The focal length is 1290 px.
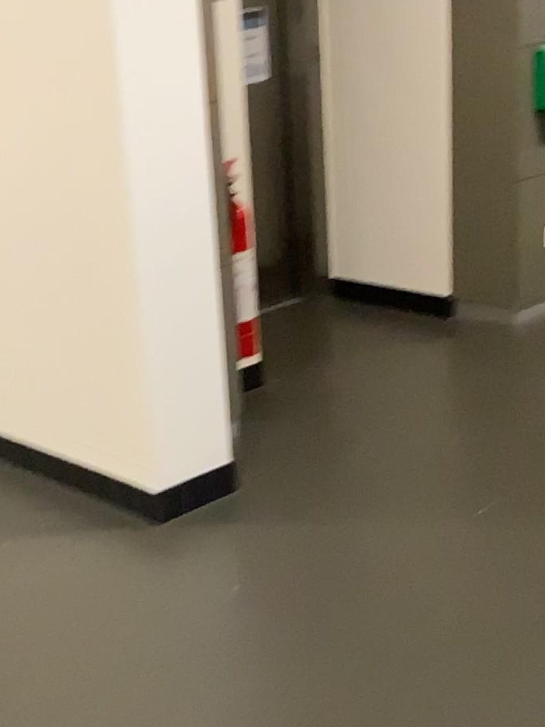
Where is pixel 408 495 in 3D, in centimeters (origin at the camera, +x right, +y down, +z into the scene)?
(39, 38, 375)

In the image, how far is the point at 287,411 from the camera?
4479 millimetres

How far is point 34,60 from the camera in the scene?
337 centimetres

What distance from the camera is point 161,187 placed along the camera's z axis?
11.2ft

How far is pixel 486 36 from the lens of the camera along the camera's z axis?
4949 millimetres

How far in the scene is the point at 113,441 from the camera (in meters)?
3.54

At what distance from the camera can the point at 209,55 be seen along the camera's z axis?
4327mm

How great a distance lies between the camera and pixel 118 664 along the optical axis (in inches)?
113

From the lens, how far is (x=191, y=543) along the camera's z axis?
348 centimetres

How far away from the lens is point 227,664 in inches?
113

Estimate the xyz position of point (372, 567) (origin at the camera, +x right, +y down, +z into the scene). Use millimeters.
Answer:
(254, 523, 3302)
